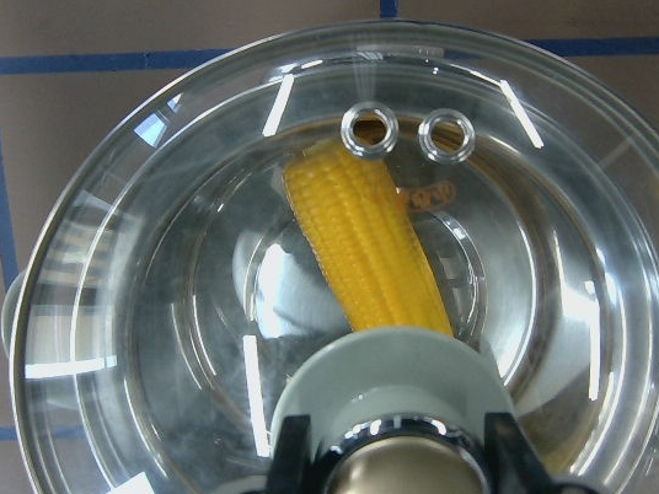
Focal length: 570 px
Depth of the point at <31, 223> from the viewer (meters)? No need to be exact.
0.36 m.

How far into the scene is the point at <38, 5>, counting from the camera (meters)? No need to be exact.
0.33 m.

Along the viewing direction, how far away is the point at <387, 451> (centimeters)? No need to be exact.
13 cm.

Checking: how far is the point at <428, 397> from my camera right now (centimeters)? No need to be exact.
15 cm.

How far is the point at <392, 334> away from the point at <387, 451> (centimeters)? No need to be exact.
4 cm.

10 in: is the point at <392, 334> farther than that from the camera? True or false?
False.

